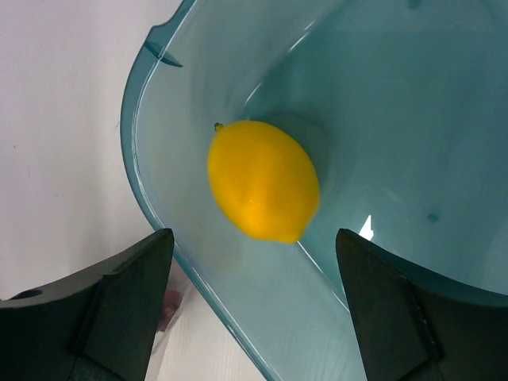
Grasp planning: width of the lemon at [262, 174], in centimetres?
7.0cm.
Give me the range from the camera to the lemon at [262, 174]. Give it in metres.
0.184m.
